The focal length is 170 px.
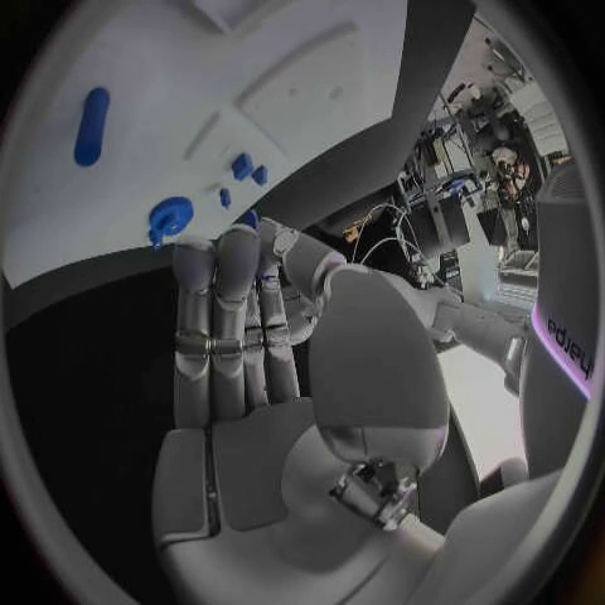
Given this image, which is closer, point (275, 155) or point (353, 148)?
point (275, 155)

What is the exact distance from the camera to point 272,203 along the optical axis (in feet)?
1.161

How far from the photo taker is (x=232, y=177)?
0.635 ft

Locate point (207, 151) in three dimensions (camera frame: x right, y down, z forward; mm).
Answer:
(-93, -124, 133)

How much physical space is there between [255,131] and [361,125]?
0.519ft

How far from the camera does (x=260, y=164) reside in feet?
0.645

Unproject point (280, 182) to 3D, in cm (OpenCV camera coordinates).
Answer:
(-3.1, -17.4, 27.7)

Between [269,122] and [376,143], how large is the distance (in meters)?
0.227

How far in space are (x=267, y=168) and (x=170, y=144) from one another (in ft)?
0.463

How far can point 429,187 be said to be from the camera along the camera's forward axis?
83.4 cm

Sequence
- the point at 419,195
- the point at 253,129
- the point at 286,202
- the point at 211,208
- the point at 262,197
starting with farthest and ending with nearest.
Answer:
the point at 419,195, the point at 286,202, the point at 262,197, the point at 211,208, the point at 253,129

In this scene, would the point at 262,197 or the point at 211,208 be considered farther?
the point at 262,197

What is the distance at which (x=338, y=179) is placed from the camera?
0.361 meters

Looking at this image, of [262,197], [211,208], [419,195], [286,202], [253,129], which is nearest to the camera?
[253,129]

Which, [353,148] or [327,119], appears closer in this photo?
[327,119]

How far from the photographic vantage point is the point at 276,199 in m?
0.343

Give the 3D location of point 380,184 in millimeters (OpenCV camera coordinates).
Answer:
(293, -334, 507)

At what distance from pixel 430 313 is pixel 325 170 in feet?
1.205

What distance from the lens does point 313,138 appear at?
0.188 m

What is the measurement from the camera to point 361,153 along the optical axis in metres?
0.270

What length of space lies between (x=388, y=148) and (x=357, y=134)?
12.6 cm

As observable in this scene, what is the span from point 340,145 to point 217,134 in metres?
0.201

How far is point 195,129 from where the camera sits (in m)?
0.102
